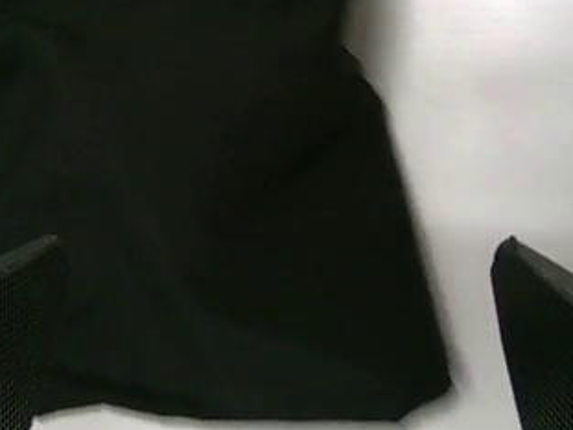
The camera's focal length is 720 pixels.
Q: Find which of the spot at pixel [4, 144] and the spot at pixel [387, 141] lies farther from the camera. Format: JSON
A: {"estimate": "spot at pixel [4, 144]"}
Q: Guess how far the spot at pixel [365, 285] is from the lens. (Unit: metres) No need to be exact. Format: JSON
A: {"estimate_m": 0.34}
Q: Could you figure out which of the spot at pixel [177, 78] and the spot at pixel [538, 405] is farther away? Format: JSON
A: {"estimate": "spot at pixel [177, 78]"}
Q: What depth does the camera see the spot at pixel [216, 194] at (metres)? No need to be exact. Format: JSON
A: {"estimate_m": 0.35}
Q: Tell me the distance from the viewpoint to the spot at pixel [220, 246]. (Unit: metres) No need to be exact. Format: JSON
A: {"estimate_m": 0.36}
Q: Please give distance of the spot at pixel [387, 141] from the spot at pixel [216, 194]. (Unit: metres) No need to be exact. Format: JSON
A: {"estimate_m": 0.09}
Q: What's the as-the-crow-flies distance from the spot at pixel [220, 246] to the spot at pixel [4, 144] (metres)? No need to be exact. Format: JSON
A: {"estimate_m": 0.15}
